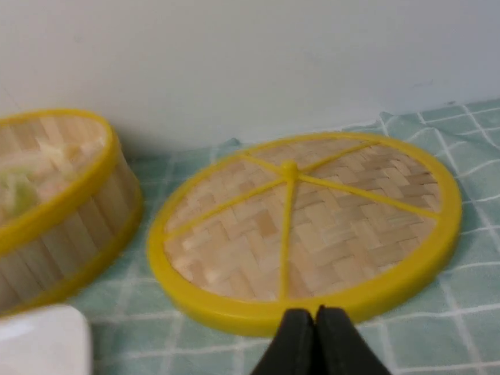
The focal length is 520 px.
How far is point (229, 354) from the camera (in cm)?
33.5
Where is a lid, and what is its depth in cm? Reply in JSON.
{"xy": [301, 219], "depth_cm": 38.5}
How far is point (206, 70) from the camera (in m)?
0.545
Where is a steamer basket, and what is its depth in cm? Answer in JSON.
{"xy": [16, 270], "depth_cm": 38.9}
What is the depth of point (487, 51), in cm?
53.3
